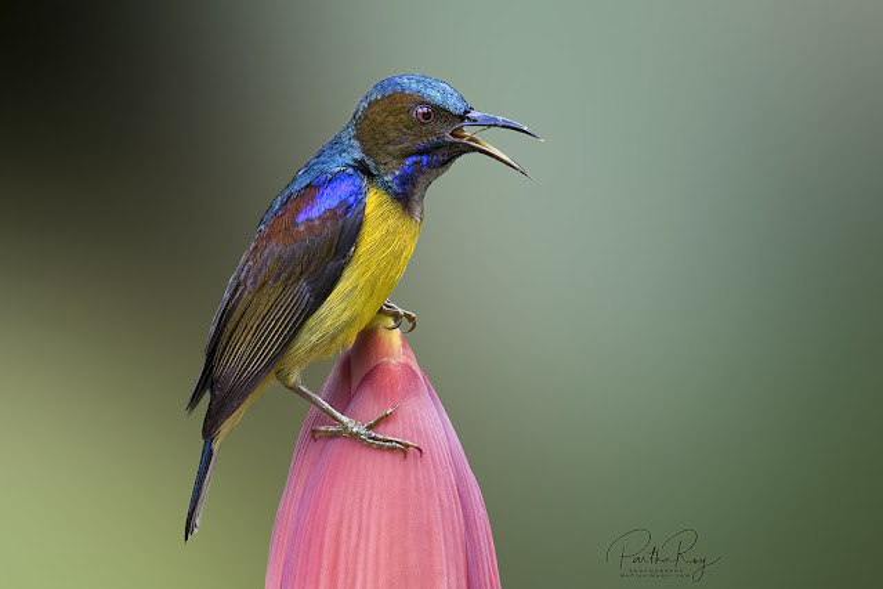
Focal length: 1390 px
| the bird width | 37 mm |
